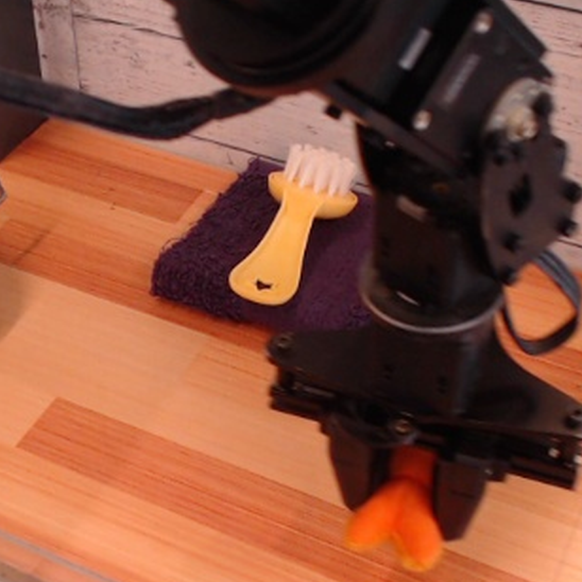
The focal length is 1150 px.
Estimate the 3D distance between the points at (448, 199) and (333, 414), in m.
0.098
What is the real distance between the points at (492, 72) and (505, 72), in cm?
0.5
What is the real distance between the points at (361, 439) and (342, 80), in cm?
18.1
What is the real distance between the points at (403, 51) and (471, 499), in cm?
18.1
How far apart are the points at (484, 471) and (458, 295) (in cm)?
7.2
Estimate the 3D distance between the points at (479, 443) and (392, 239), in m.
0.083
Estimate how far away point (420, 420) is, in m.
0.347
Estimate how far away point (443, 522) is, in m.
0.384
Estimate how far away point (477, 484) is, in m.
0.358
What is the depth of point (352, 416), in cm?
36.5
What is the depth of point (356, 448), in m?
0.370
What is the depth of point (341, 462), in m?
0.379
